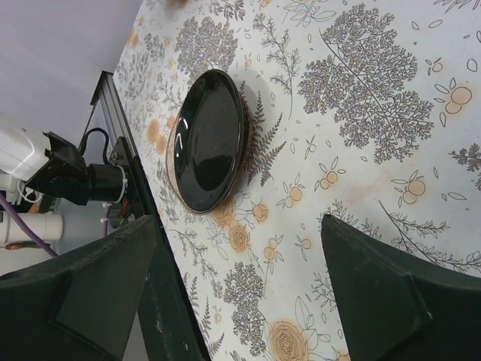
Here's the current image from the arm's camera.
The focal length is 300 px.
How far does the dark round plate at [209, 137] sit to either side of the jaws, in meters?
0.035 meters left
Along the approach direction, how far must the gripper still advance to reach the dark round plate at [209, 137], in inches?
6.8 inches
